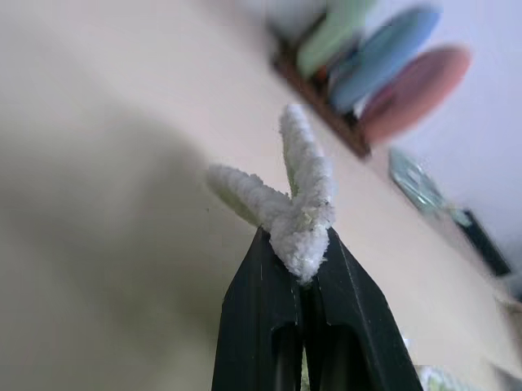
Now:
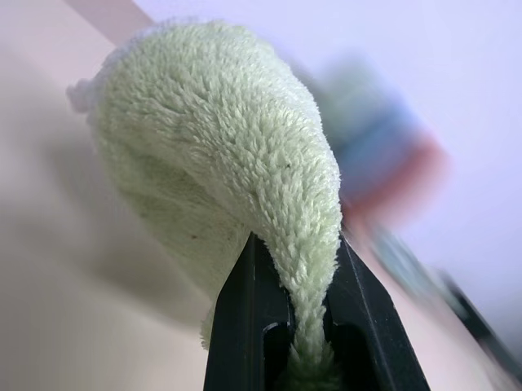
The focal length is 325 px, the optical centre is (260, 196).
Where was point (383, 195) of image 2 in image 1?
[396, 98]
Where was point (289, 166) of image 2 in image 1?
moved
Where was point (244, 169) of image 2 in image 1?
moved
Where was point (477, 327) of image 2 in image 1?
[480, 242]
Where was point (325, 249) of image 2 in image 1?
moved
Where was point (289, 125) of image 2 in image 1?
moved
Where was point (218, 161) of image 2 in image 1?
moved
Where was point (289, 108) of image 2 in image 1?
moved
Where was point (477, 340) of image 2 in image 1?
[479, 254]
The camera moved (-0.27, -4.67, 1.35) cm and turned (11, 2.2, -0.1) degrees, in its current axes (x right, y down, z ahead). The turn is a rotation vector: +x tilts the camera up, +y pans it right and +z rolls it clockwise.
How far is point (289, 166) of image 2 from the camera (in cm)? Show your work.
Same point in image 1: it moved, so can't triangulate
Depth by eye ≈ 6.6 cm
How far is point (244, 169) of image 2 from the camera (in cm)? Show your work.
Same point in image 1: it moved, so can't triangulate
Depth by eye ≈ 6.8 cm
